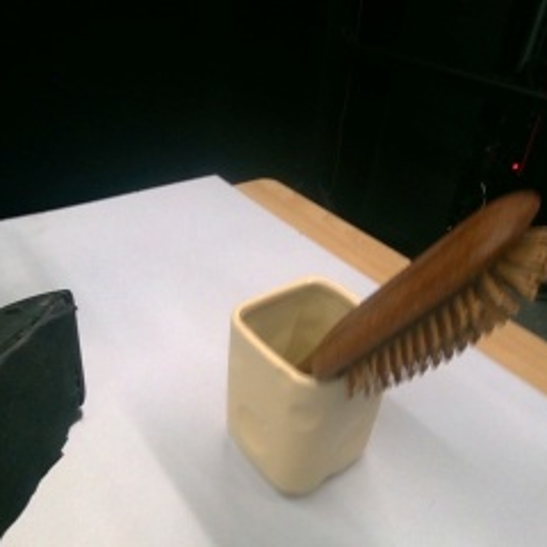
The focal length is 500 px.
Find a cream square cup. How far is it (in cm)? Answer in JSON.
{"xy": [299, 427], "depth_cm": 27.7}
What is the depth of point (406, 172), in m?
1.693
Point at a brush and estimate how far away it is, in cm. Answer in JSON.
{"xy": [459, 290], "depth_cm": 20.6}
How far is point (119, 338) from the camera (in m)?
0.434
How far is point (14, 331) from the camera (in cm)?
7.2
